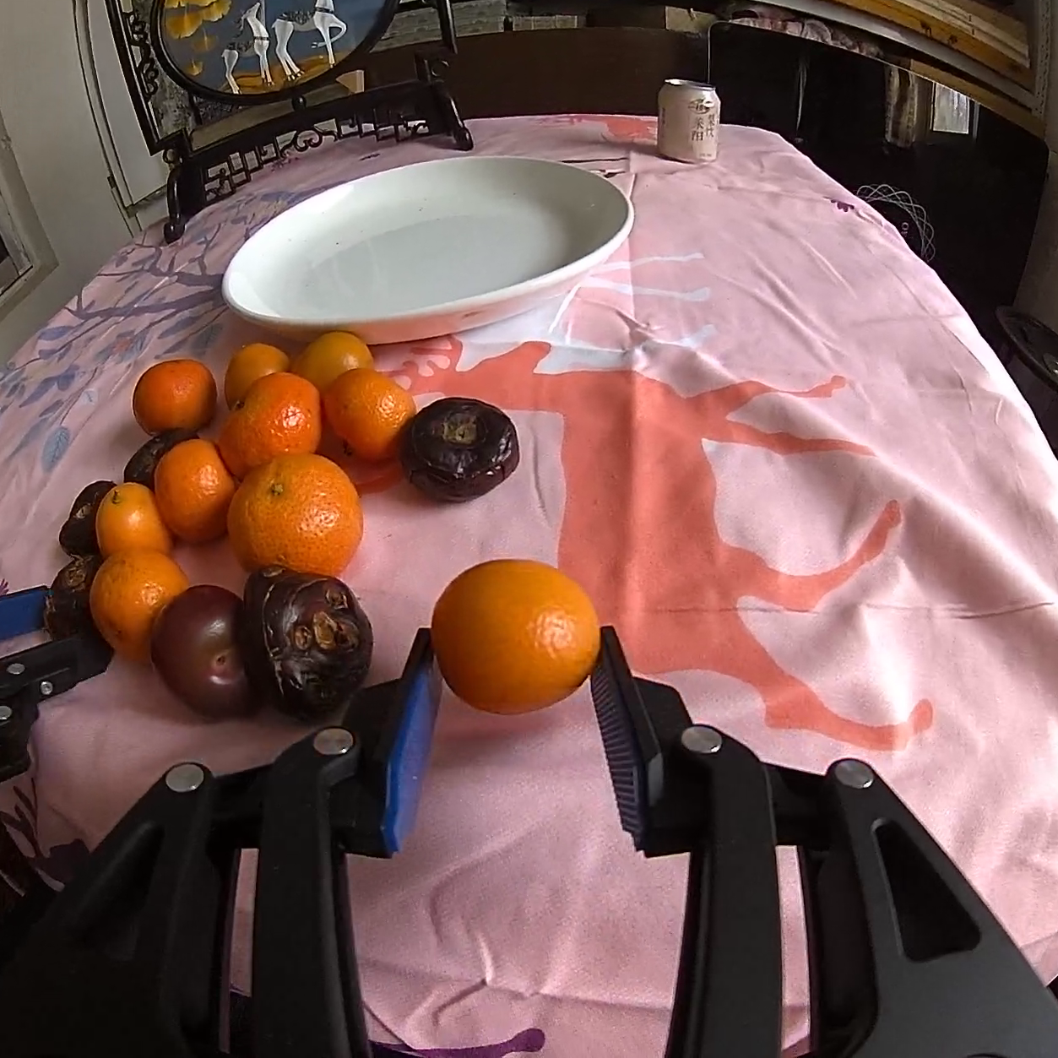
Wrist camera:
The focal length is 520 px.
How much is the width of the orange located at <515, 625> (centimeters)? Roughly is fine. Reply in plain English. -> To grasp the orange located at <515, 625>, the gripper must open about 3 centimeters.
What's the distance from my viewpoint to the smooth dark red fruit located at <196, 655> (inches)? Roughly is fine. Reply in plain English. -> From the viewpoint of this photo, the smooth dark red fruit located at <196, 655> is 5 inches away.
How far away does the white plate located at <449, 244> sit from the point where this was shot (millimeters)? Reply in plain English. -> Relative to the camera, the white plate located at <449, 244> sits at a depth of 303 millimeters.
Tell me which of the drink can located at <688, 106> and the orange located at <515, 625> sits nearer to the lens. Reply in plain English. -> The drink can located at <688, 106> and the orange located at <515, 625> differ in depth, and the closer of them is the orange.
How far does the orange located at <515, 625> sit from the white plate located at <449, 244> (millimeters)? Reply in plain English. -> The actual distance between the white plate located at <449, 244> and the orange located at <515, 625> is close to 286 millimeters.
